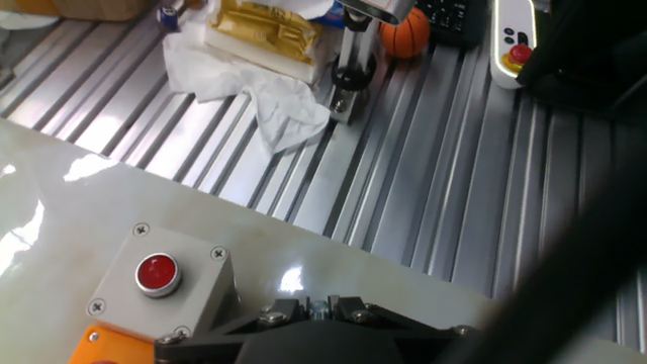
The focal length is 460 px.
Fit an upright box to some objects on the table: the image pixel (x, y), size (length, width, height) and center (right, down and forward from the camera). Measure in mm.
white tissue: [288, 113], [218, 83, 16], [-97, -109, 517] mm

